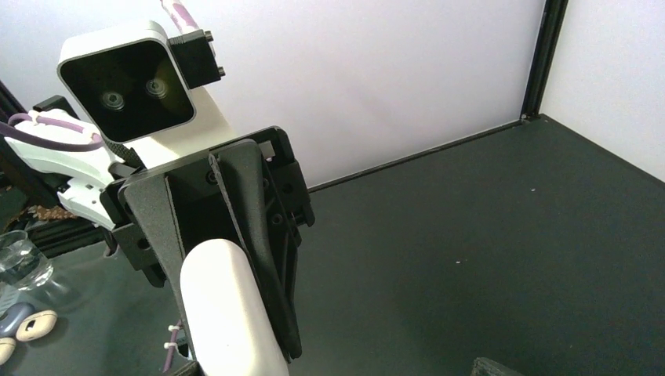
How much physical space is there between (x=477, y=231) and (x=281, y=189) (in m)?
0.492

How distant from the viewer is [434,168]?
2.383ft

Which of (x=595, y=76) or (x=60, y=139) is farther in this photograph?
(x=595, y=76)

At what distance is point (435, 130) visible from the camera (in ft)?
2.707

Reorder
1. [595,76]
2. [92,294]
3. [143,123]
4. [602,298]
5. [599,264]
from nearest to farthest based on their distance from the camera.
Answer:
[143,123] < [602,298] < [599,264] < [92,294] < [595,76]

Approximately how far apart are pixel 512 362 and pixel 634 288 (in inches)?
8.41

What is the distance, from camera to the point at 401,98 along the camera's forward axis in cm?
74.2

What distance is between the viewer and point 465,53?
720 millimetres

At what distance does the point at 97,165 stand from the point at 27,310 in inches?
18.64

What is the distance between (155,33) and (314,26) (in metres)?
0.520

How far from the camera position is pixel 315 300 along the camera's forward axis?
0.537m

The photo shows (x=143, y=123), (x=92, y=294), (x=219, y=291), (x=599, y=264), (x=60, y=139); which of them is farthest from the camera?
(x=92, y=294)

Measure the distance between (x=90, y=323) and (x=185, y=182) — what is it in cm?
57.4

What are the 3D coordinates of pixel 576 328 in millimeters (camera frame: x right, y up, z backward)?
(326, -184, -441)

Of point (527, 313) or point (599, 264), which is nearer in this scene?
point (527, 313)

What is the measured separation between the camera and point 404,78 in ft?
2.349

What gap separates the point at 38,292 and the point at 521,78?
3.697ft

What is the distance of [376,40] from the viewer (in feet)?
2.130

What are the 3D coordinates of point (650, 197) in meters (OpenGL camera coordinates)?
(0.554, -0.014, -0.579)

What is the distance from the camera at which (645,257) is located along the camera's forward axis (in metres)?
0.499

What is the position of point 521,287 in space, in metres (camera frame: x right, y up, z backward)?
(0.283, -0.145, -0.495)

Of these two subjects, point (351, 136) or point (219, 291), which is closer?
point (219, 291)

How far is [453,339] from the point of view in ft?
1.499
